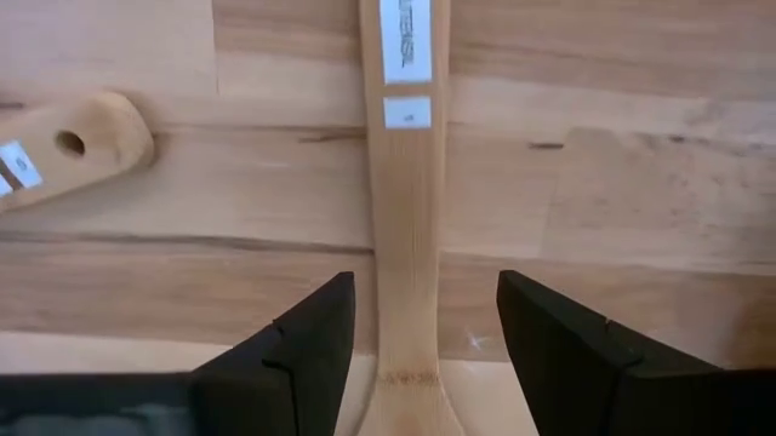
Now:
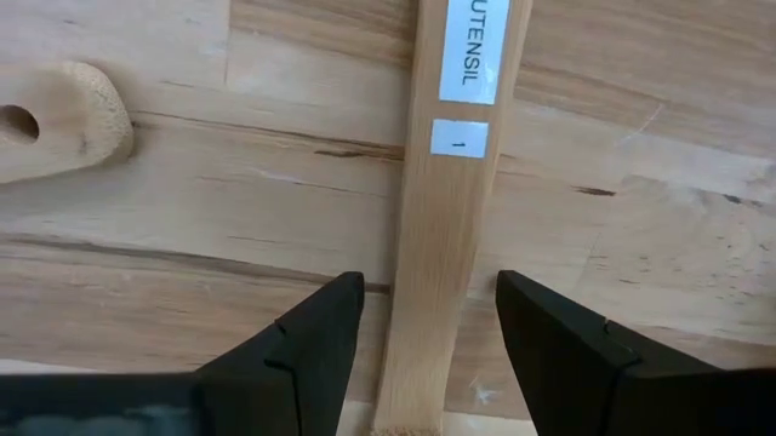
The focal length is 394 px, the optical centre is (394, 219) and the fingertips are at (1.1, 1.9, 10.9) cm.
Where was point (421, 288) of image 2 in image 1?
[399, 250]
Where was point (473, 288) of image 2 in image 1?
[449, 244]
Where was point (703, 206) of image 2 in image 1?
[650, 148]
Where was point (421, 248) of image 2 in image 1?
[392, 211]
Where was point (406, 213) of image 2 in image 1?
[375, 185]
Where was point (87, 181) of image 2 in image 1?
[125, 182]
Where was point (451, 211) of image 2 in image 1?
[413, 178]
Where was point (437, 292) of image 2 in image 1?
[413, 252]
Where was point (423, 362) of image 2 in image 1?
[413, 318]
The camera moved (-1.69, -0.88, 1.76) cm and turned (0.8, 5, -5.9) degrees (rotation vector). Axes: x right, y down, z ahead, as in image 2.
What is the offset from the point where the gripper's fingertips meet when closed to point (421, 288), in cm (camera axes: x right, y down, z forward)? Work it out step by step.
Same point in image 1: (399, 250)
Lens distortion: small
Corrected for the turn = (399, 250) rotated by (-0.8, -5, 5.9) degrees = (361, 254)
Disparity in x = 361 - 421 = -60 px
Pixels from centre = 361 - 394 = -33 px
Depth = (focal length × move right - pixels from centre × move ahead) / disparity = (394 × (-1.69) - (-33) × 1.76) / (-60) = (-665.86 - (-58.08)) / (-60) = -607.78 / (-60) = 10.1 cm
Right of the camera = (x - centre x) × depth / focal length = (421 - 394) × 10.1 / 394 = 0.7 cm
Down from the camera = (y - centre y) × depth / focal length = (288 - 219) × 10.1 / 394 = 1.8 cm
From the fingertips = (right, down, depth) - fingertips = (0.7, 1.8, 10.1) - (1.1, 1.9, 10.9) = (-0.4, -0.1, -0.8) cm
Between the fingers? yes
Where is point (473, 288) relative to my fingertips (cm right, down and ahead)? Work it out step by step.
Same point in image 1: (449, 244)
Lens distortion: small
Corrected for the turn = (449, 244) rotated by (-0.8, -5, 5.9) degrees = (411, 253)
Disparity in x = 411 - 473 = -62 px
Pixels from centre = 411 - 394 = 17 px
Depth = (focal length × move right - pixels from centre × move ahead) / disparity = (394 × (-1.69) - 17 × 1.76) / (-62) = (-665.86 - 29.92) / (-62) = -695.78 / (-62) = 11.2 cm
Right of the camera = (x - centre x) × depth / focal length = (473 - 394) × 11.2 / 394 = 2.2 cm
Down from the camera = (y - centre y) × depth / focal length = (288 - 219) × 11.2 / 394 = 2.0 cm
From the fingertips = (right, down, depth) - fingertips = (2.2, 2.0, 11.2) - (1.1, 1.9, 10.9) = (1.1, 0.1, 0.3) cm
Between the fingers? yes
